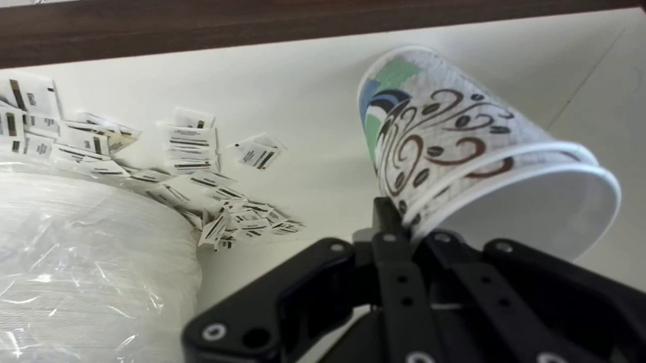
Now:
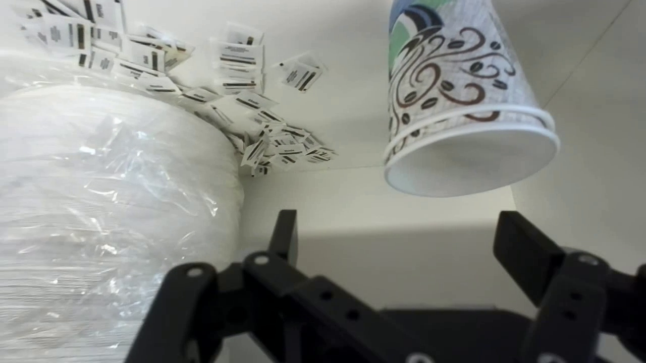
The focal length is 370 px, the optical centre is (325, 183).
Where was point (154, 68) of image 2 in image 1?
[98, 152]
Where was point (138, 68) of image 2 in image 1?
[79, 153]
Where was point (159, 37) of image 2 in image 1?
[101, 122]
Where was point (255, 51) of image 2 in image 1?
[207, 133]
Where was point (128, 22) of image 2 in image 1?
[65, 109]
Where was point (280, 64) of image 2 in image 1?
[236, 145]
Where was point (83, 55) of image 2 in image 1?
[16, 142]
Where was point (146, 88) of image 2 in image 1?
[90, 172]
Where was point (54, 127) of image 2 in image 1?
out of view
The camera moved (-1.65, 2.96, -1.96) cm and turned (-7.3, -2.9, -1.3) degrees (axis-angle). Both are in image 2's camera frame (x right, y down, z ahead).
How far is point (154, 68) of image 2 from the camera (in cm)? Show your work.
In image 1: (98, 152)
Lens distortion: small
Without the rotation = (98, 152) rotated by (7.3, 2.9, 1.3) degrees = (120, 100)
Parallax in x = 120 - 154 = -34 px
Pixels from centre = 120 - 325 = -205 px
Depth = (focal length × move right - pixels from centre × move ahead) / parallax = (370 × (-1.65) - (-205) × (-1.96)) / (-34) = (-610.5 - 401.8) / (-34) = -1012.3 / (-34) = 29.8 cm
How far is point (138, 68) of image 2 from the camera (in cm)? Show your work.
In image 1: (79, 153)
Lens distortion: small
Without the rotation = (79, 153) rotated by (7.3, 2.9, 1.3) degrees = (102, 101)
Parallax in x = 102 - 138 = -36 px
Pixels from centre = 102 - 325 = -223 px
Depth = (focal length × move right - pixels from centre × move ahead) / parallax = (370 × (-1.65) - (-223) × (-1.96)) / (-36) = (-610.5 - 437.08) / (-36) = -1047.58 / (-36) = 29.1 cm
